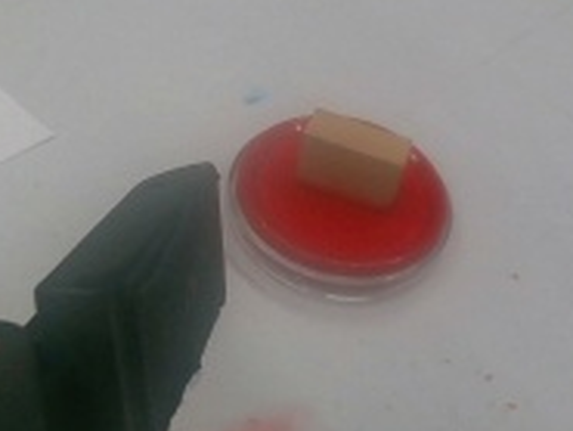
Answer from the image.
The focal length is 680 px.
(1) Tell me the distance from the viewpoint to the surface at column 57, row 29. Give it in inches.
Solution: 11.9 in
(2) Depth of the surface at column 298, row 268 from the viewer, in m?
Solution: 0.218 m
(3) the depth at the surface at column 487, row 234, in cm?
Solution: 25.4 cm
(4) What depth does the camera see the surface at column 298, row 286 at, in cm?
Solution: 22.4 cm
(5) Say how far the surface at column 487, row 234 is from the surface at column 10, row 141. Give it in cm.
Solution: 17.8 cm
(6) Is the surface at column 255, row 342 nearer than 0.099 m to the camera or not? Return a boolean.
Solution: false
